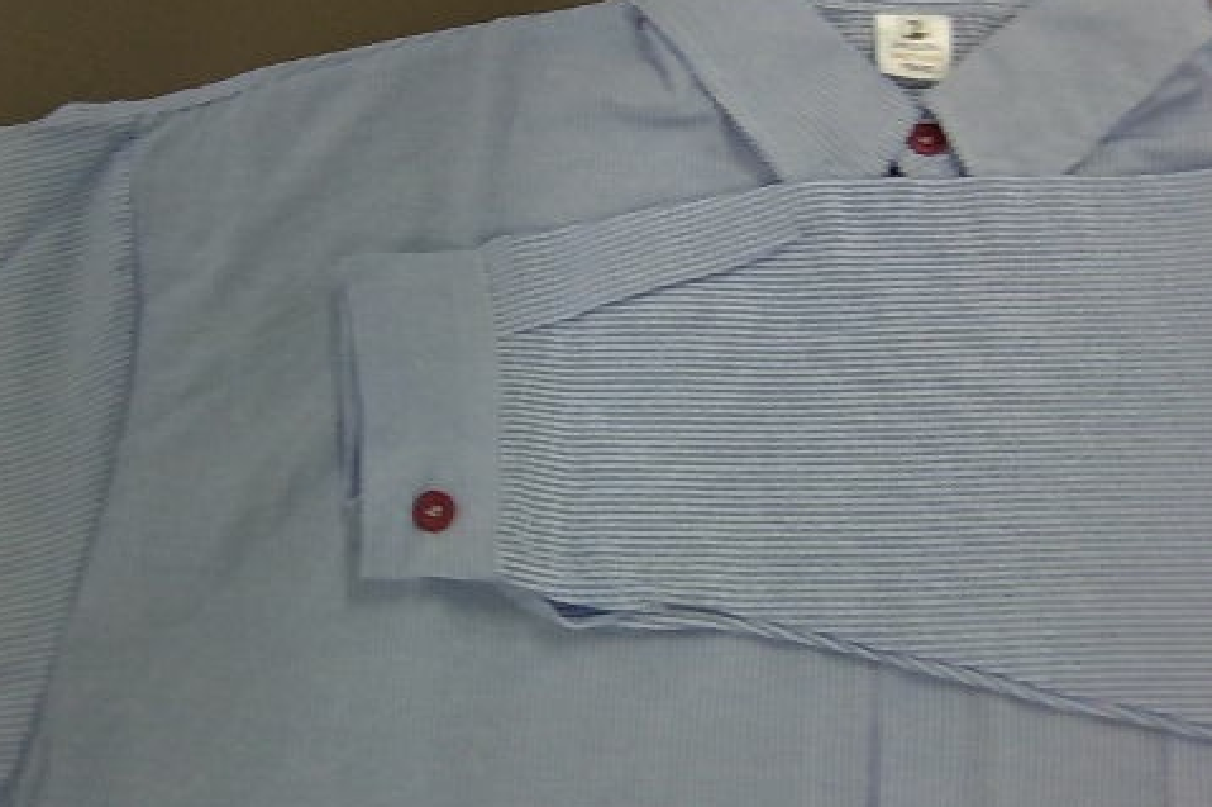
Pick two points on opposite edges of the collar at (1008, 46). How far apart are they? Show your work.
True size ≈ 17.4 cm
Edges: (670, 41), (1197, 50)
Size in pixels = √((1197 - 670)² + (50 - 41)²) = 527 px
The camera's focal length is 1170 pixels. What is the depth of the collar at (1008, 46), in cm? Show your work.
Distance from the camera = focal length · true size / size in pixels = 1170 · 17.4 / 527 = 38.6 cm
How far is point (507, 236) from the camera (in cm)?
38.6
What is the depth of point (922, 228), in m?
0.380
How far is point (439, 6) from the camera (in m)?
0.410
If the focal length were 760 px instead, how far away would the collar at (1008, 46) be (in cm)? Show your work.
Distance from the camera = focal length · true size / size in pixels = 760 · 17.4 / 527 = 25.1 cm
